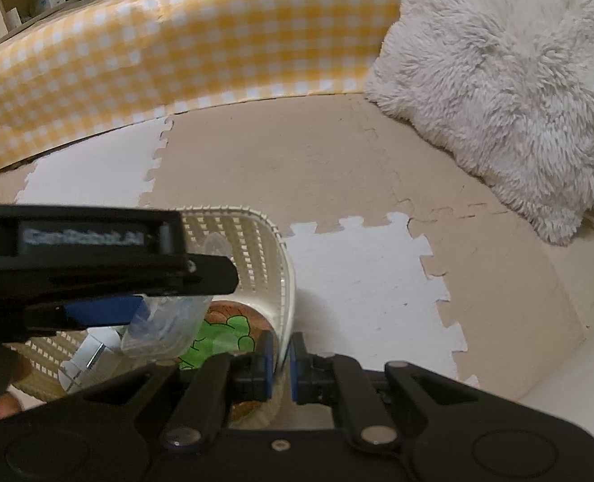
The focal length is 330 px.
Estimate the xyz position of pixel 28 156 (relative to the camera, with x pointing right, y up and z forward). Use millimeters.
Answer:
(-524, 175, 485)

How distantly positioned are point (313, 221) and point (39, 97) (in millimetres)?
507

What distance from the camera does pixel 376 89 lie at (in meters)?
0.449

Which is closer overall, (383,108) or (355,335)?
(355,335)

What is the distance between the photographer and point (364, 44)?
0.446 meters

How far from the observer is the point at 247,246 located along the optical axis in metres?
0.222

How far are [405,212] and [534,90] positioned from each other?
0.192 metres

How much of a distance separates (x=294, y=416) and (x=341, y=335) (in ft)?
0.259

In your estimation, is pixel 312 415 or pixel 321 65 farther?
pixel 321 65

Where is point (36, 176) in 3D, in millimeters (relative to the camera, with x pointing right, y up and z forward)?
(-459, 122, 454)

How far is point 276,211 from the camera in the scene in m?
0.344

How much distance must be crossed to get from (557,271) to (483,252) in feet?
0.317

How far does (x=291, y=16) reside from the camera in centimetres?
39.3

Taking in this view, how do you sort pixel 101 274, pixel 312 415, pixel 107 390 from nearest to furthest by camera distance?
pixel 107 390 < pixel 101 274 < pixel 312 415

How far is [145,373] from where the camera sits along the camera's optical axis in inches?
2.93

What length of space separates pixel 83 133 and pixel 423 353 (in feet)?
2.015

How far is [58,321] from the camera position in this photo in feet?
0.474

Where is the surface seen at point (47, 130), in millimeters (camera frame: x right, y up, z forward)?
(-452, 210, 462)

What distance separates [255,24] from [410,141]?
267 mm

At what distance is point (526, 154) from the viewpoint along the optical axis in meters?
0.276

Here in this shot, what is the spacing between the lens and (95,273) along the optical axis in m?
0.079

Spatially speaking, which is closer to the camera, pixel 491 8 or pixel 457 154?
pixel 491 8

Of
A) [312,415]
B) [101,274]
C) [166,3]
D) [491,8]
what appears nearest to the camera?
[101,274]
